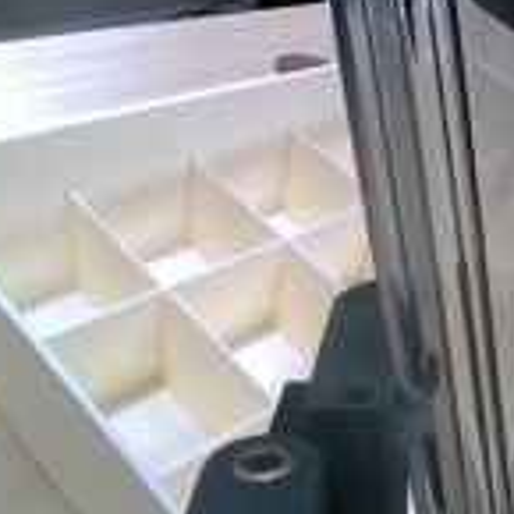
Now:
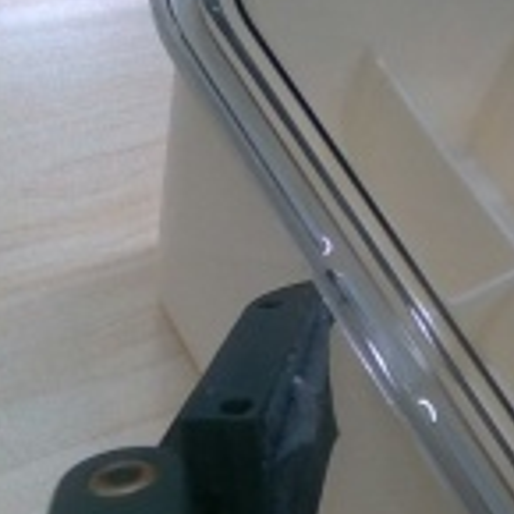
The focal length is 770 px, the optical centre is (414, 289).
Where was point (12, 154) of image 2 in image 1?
out of view
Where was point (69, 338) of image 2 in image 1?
out of view
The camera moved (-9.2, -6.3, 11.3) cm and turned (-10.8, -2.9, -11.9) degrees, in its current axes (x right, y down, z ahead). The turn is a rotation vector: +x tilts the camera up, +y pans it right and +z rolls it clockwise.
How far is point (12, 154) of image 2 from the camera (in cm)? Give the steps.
In image 1: out of view, so can't triangulate
Estimated depth ~ 18.1 cm
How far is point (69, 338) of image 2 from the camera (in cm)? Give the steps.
In image 1: out of view, so can't triangulate
Estimated depth ~ 16.4 cm
